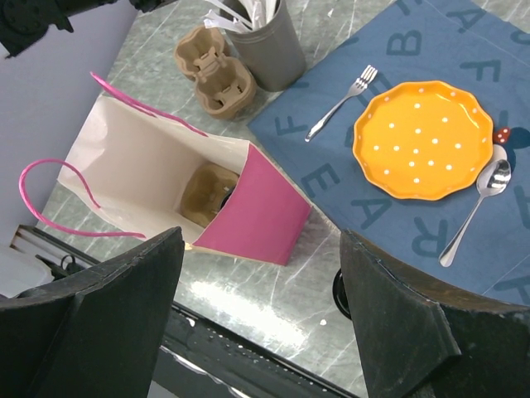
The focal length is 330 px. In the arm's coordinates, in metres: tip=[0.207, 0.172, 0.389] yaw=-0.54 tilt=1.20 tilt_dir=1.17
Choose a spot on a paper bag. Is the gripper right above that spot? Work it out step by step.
Paper bag: pixel (137, 153)
Spot straight below the gripper: (355, 279)
Error right in the picture ≈ -0.257 m
Error up in the picture ≈ 0.158 m
Picture right, in the arm's axes = (cos(yaw), sin(yaw)) = (cos(-0.54), sin(-0.54)) = (0.858, -0.514)
Picture up, in the arm's axes = (-sin(yaw), cos(yaw)) = (0.514, 0.858)
Move = error right × picture right + error up × picture up = -0.257 × (0.858, -0.514) + 0.158 × (0.514, 0.858) = (-0.139, 0.268) m
Target = tip + move = (0.207, 0.172) + (-0.139, 0.268) = (0.068, 0.440) m
Length of the move = √((-0.139)² + 0.268²) = 0.302 m
Lined up (within 0.02 m)? 0.302 ≥ 0.02, so no
